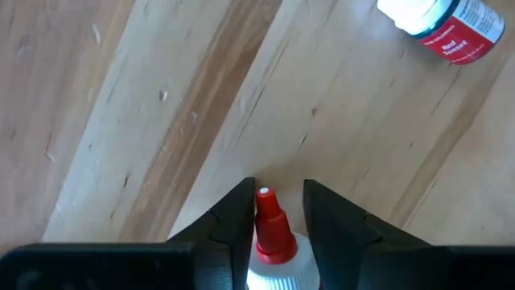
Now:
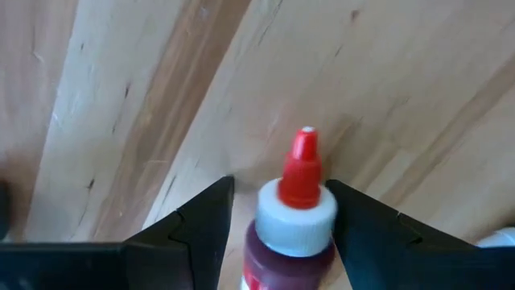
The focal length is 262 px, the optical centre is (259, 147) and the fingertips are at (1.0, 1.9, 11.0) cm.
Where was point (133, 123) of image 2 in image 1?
[131, 209]
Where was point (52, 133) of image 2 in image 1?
[53, 224]
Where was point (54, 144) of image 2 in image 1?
[53, 234]
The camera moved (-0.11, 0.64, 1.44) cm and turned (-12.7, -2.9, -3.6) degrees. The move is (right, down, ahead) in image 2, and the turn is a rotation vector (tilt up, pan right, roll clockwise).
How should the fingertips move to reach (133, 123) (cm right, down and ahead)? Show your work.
Match in image 1: (131, 209)
Lens distortion: small
With the camera's turn undone = (131, 209) rotated by (12.7, 2.9, 3.6) degrees = (148, 142)
Shift in y = 142 - 123 = 19 px
Pixels from centre = 142 - 147 = -5 px
Depth = (focal length * move down - pixels from centre * move ahead) / shift = (262 * 0.64 - (-5) * 1.44) / 19 = (167.68 - (-7.2)) / 19 = 174.88 / 19 = 9.2 cm
Right of the camera = (x - centre x) * depth / focal length = (133 - 259) * 9.2 / 262 = -4.4 cm
Down from the camera = (y - centre y) * depth / focal length = (123 - 147) * 9.2 / 262 = -0.8 cm
From the fingertips = (right, down, depth) - fingertips = (-4.4, -0.8, 9.2) - (1.0, 1.9, 11.0) = (-5.4, -2.7, -1.8) cm
Is that point where the fingertips would close? no
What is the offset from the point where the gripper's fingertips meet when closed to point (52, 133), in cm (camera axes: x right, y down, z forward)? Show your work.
Match in image 1: (53, 224)
Lens distortion: small
With the camera's turn undone = (53, 224) rotated by (12.7, 2.9, 3.6) degrees = (78, 151)
Shift in x = 78 - 52 = 26 px
Pixels from centre = 78 - 259 = -181 px
Depth = (focal length * move right - pixels from centre * move ahead) / shift = (262 * (-0.11) - (-181) * 1.44) / 26 = (-28.82 - (-260.64)) / 26 = 231.82 / 26 = 8.9 cm
Right of the camera = (x - centre x) * depth / focal length = (52 - 259) * 8.9 / 262 = -7.0 cm
Down from the camera = (y - centre y) * depth / focal length = (133 - 147) * 8.9 / 262 = -0.5 cm
From the fingertips = (right, down, depth) - fingertips = (-7.0, -0.5, 8.9) - (1.0, 1.9, 11.0) = (-8.0, -2.4, -2.1) cm
Is that point where the fingertips would close? no
